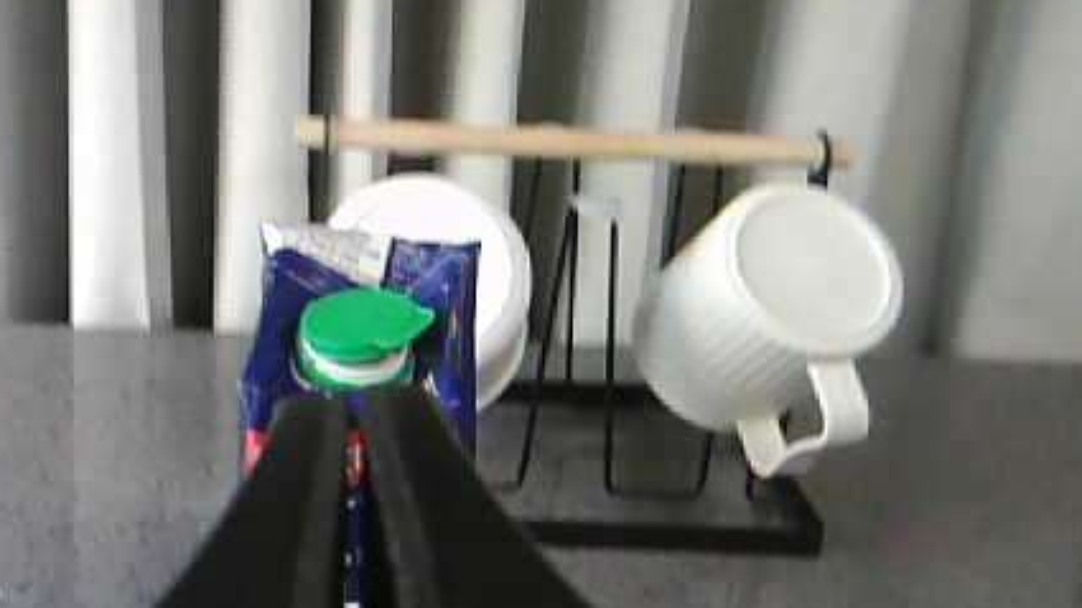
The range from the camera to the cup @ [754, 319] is 476 millimeters.
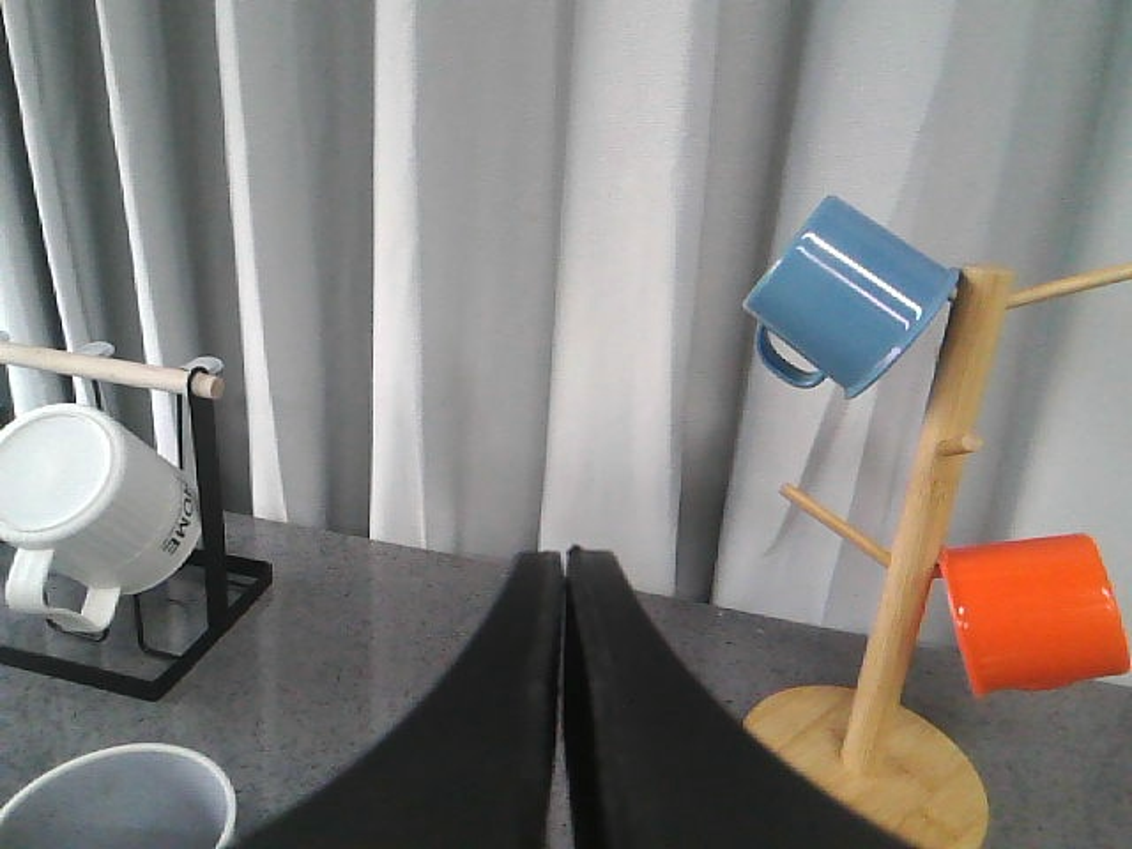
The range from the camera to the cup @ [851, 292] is 373 millimeters.
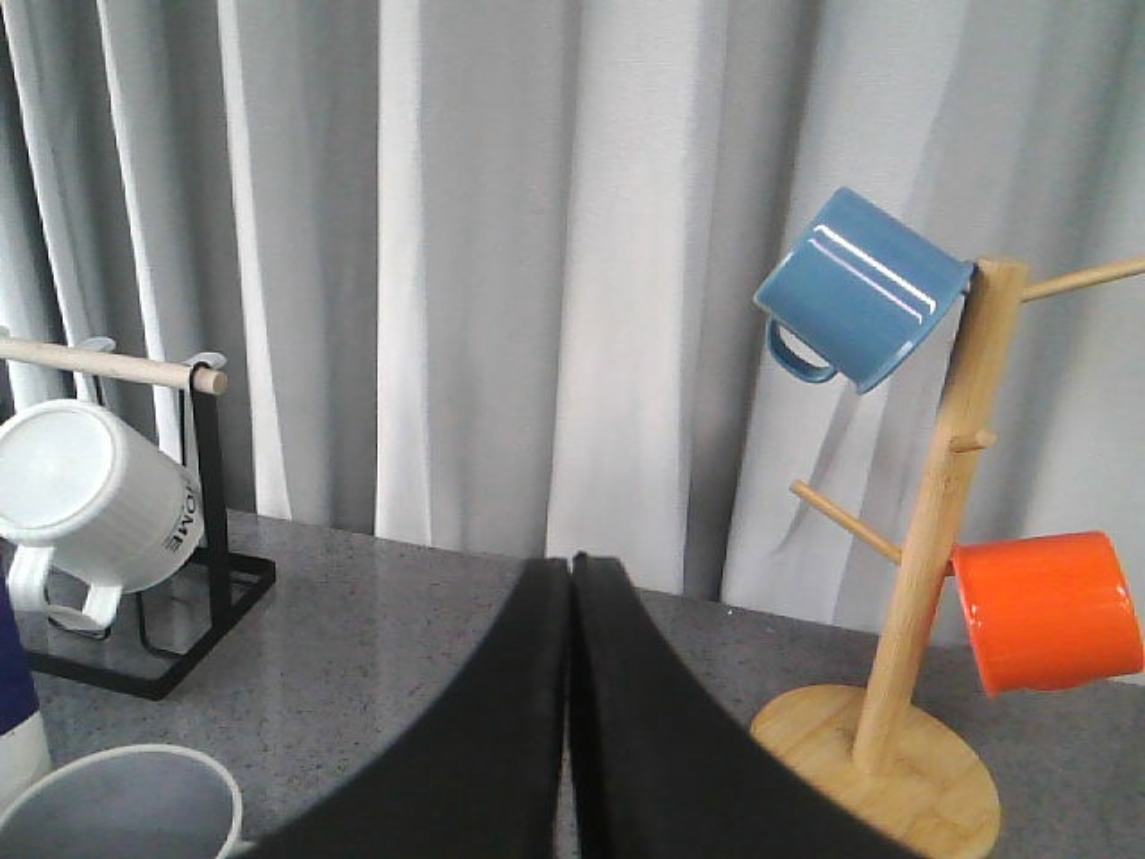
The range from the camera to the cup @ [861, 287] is 372 millimeters.
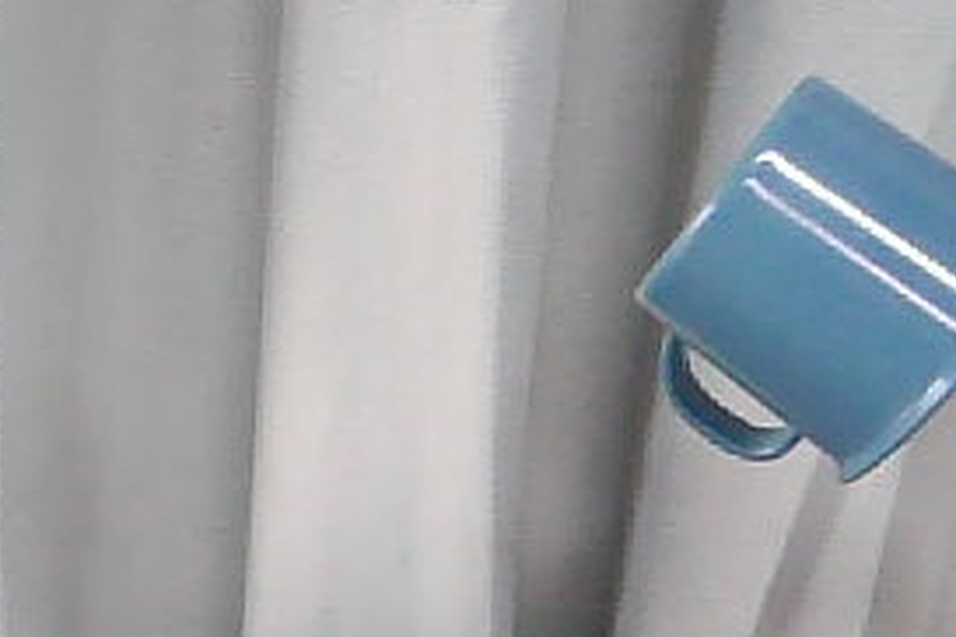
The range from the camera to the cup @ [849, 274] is 372 millimeters.
